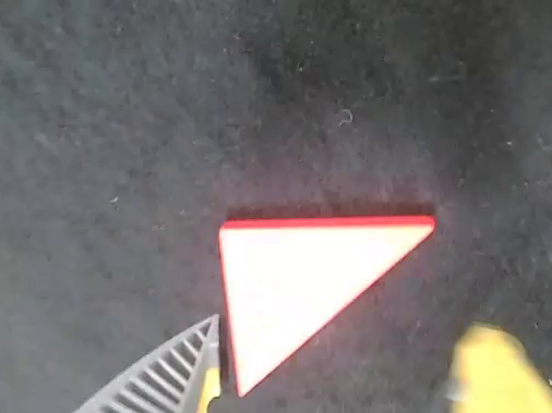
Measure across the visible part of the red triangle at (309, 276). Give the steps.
Physical size ≈ 4.2 cm
Edge pixels: (260, 220), (339, 311)
Apparent size = √((339 - 260)² + (311 - 220)²) = 121 px
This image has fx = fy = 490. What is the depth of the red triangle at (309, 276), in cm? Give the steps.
Distance = focal length × physical size / apparent size = 490 × 4.2 / 121 = 17.0 cm
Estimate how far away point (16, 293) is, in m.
0.209
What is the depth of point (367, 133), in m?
0.157
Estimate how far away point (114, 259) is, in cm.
19.4
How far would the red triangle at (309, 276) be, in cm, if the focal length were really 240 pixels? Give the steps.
Distance = focal length × physical size / apparent size = 240 × 4.2 / 121 = 8.3 cm
